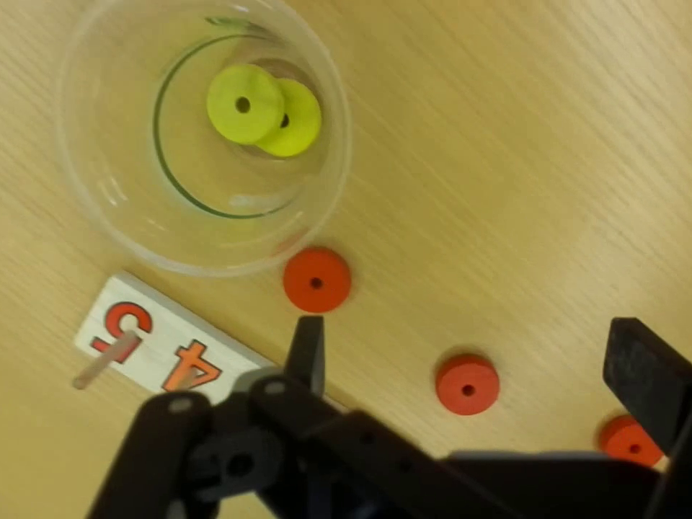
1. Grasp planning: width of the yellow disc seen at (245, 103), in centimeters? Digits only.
3.7
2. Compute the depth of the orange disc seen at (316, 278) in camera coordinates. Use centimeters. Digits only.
29.4
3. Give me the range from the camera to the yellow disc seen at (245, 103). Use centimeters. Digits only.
25.3
